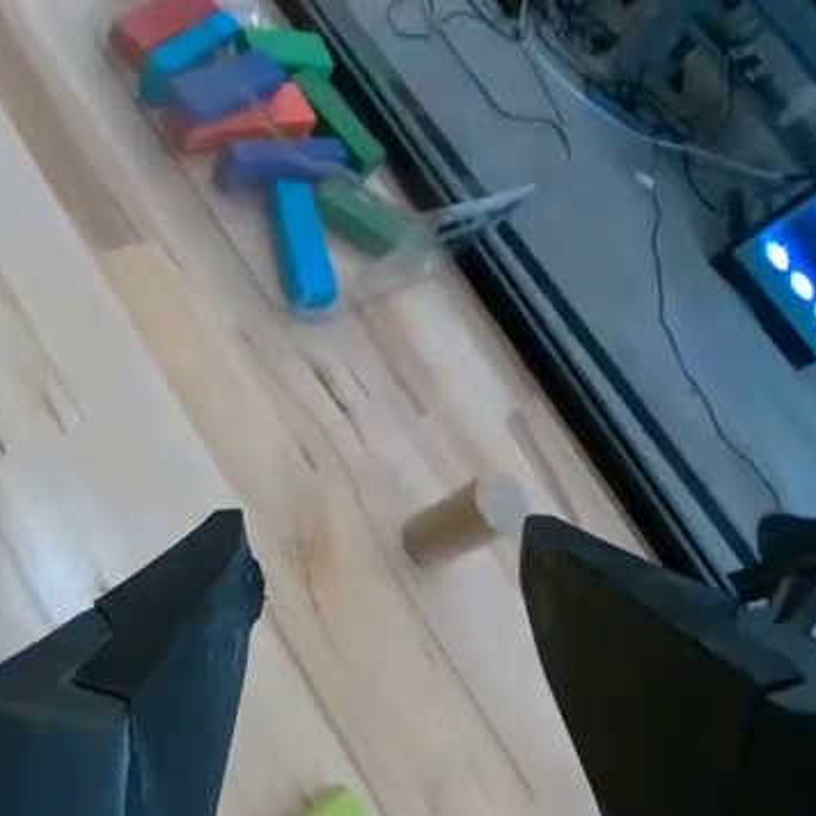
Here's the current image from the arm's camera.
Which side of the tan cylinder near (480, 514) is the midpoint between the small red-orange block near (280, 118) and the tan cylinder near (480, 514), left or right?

Left

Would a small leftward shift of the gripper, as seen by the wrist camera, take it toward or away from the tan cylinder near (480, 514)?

Away from

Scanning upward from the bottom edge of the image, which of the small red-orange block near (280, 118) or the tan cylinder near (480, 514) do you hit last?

The small red-orange block

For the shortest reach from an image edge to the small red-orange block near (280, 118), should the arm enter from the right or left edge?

Left

